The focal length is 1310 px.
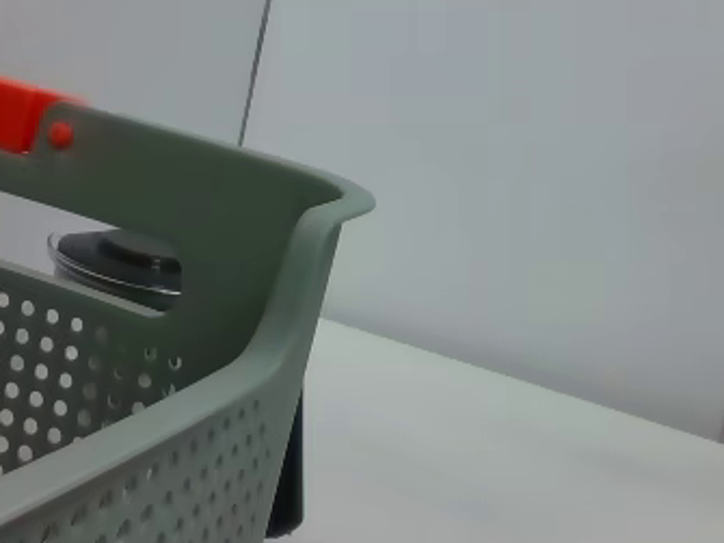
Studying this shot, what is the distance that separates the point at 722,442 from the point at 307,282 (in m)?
0.639

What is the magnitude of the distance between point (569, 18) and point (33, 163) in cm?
52.6

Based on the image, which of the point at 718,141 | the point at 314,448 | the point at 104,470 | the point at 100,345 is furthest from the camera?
the point at 718,141

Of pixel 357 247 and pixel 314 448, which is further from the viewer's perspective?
pixel 357 247

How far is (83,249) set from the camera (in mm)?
552

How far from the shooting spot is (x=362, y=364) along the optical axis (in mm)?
868

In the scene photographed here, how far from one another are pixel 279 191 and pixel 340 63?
21.33 inches

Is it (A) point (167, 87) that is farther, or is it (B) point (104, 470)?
(A) point (167, 87)

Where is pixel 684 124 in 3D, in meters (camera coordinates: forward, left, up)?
(0.878, -0.213, 0.098)

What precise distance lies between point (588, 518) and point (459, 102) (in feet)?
1.106

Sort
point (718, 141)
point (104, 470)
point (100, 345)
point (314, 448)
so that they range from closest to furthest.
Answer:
point (104, 470)
point (100, 345)
point (314, 448)
point (718, 141)

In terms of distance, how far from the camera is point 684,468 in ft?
2.639

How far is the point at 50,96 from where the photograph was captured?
1.456ft

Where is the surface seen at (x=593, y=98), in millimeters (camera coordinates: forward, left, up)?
(892, -156, 117)

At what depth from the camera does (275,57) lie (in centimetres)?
94.9

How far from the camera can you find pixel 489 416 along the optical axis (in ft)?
2.693

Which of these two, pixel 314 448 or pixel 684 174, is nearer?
pixel 314 448

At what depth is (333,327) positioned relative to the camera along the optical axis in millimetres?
936

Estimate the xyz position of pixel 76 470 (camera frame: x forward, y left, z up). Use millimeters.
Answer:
(244, 53, -37)

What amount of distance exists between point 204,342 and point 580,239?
525 mm

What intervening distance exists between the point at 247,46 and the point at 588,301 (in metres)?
0.300

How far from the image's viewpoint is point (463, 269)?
940 millimetres

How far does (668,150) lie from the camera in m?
0.884
